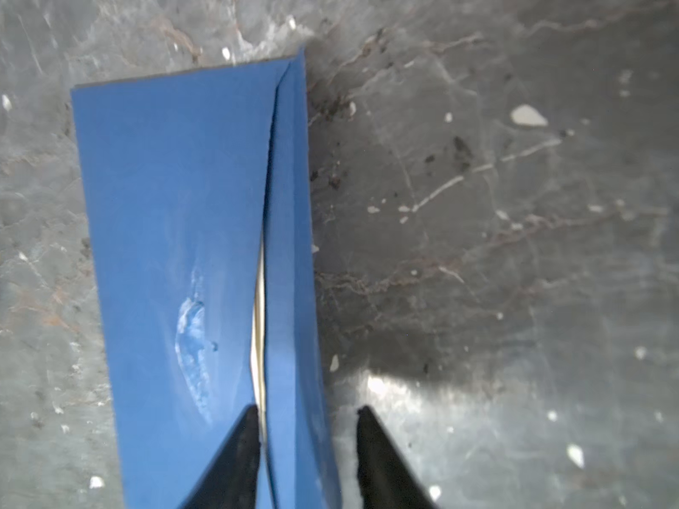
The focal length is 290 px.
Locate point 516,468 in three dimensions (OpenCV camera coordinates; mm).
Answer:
(63, 72, 111)

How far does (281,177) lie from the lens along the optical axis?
105 millimetres

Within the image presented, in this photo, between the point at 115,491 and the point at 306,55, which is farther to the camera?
the point at 115,491

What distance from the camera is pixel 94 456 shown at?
0.165 m

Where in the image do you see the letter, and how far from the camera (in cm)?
(258, 309), 11.6 cm

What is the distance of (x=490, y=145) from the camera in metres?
0.094

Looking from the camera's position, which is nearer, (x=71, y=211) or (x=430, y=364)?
(x=430, y=364)

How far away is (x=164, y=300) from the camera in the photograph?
127 millimetres

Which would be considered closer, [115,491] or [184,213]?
[184,213]

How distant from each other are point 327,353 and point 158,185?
3.92 inches

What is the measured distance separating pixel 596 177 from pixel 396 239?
58 mm

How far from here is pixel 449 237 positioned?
0.333ft

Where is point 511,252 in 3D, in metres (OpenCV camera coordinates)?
(0.055, -0.001, 0.099)

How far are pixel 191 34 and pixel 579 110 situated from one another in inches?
5.26

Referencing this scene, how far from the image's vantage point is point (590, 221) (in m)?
0.093

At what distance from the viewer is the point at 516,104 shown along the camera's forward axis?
91 millimetres

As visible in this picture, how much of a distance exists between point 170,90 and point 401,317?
12.5cm

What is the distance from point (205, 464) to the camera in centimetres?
13.8

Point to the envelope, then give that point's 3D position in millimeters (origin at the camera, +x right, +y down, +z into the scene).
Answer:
(166, 220), at (-77, -14, 119)
